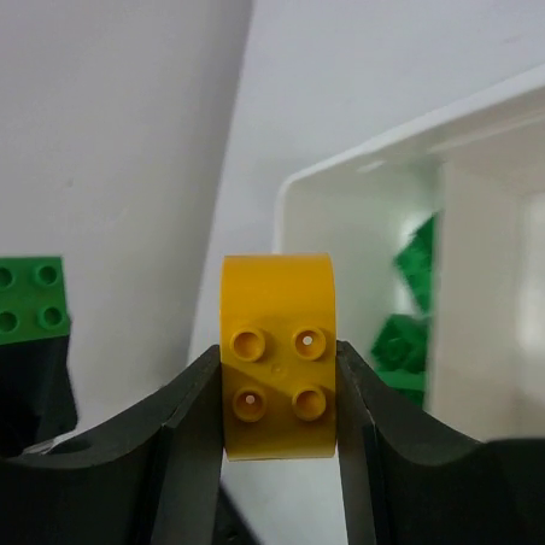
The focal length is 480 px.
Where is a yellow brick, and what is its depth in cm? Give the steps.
Location: (276, 304)
Edge pixels: (276, 255), (279, 457)
Size in pixels = sqrt((279 - 276)^2 + (457 - 255)^2) = 202 px
True size ≈ 5.6 cm
Depth = focal length * true size / size in pixels = 480 * 5.6 / 202 = 13.3 cm
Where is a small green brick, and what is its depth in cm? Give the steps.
Location: (13, 296)
Edge pixels: (8, 257), (18, 341)
Size in pixels = sqrt((18 - 8)^2 + (341 - 257)^2) = 85 px
True size ≈ 3.2 cm
Depth = focal length * true size / size in pixels = 480 * 3.2 / 85 = 18.1 cm
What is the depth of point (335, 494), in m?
0.356
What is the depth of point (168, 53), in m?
0.608
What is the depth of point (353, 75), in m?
0.383
